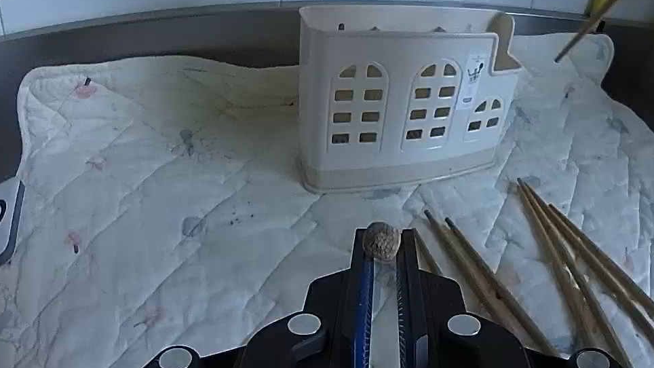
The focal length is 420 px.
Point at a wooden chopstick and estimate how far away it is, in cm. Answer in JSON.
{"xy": [558, 253], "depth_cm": 32.1}
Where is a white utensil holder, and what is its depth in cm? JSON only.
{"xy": [408, 94], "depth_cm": 32.1}
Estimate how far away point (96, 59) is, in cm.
35.0
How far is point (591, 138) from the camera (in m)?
0.485
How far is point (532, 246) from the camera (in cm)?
32.5
